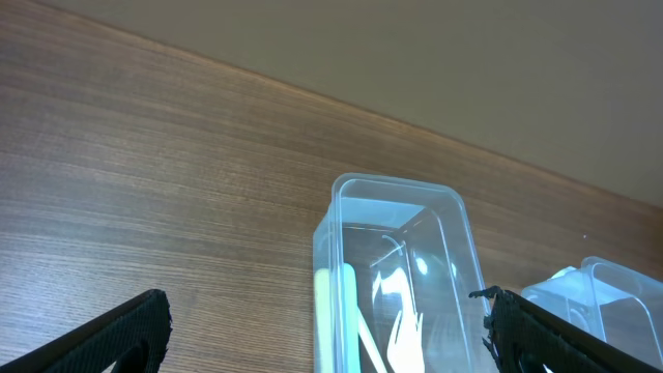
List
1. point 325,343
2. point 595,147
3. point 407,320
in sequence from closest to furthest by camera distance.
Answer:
point 325,343 → point 407,320 → point 595,147

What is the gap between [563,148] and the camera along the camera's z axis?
1.642 feet

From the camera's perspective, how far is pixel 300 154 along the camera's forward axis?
16.07 inches

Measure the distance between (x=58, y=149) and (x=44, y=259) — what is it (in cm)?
10.8

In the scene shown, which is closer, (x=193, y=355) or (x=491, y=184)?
(x=193, y=355)

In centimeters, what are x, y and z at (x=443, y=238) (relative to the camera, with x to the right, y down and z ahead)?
(11.2, 5.1, 33.6)

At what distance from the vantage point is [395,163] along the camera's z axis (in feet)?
1.478

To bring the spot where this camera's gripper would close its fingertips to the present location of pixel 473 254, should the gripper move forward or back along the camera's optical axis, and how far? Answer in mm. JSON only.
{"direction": "forward", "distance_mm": 203}

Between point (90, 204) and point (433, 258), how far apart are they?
1.107 ft

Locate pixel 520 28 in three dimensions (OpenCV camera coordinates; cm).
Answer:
(19.7, -16.6, 34.7)

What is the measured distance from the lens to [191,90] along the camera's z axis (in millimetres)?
401

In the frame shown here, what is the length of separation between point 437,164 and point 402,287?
0.633 feet

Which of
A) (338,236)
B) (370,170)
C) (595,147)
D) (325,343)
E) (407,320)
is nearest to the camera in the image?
(338,236)

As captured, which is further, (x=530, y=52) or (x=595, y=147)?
(x=595, y=147)

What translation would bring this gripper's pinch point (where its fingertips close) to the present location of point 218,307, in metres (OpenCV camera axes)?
(-0.102, 0.074, 0.207)

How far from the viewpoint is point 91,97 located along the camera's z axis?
1.167ft

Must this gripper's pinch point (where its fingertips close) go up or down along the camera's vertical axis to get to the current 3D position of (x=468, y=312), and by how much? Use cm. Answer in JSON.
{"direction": "down", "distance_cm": 7.5}

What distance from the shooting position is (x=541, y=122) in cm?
46.0

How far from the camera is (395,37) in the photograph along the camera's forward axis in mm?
376

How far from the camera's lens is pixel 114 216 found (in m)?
0.310

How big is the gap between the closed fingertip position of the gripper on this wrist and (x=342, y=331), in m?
0.156

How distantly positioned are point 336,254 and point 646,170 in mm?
558

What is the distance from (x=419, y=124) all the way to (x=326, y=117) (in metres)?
0.143

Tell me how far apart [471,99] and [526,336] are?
0.416 meters

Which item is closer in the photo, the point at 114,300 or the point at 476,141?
the point at 114,300

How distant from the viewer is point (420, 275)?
0.369m

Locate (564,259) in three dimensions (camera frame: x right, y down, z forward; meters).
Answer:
(0.327, 0.101, 0.469)
